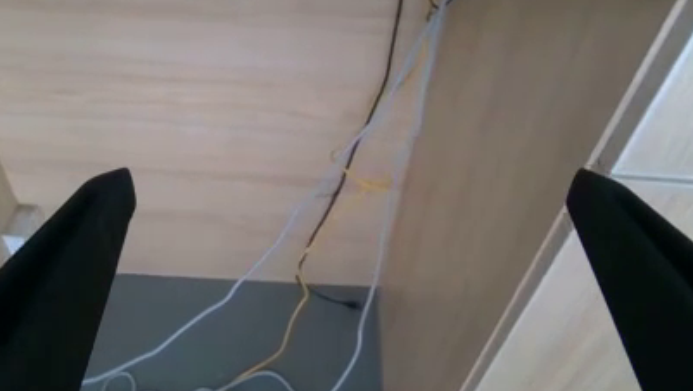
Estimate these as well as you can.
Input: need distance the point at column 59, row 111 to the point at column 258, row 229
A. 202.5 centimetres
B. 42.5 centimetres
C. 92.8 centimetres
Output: B. 42.5 centimetres
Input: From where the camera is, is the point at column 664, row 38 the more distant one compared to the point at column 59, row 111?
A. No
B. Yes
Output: A. No
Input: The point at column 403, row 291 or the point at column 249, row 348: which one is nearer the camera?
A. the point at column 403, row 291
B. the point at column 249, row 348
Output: A. the point at column 403, row 291
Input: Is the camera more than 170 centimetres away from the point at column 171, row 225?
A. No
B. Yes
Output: A. No
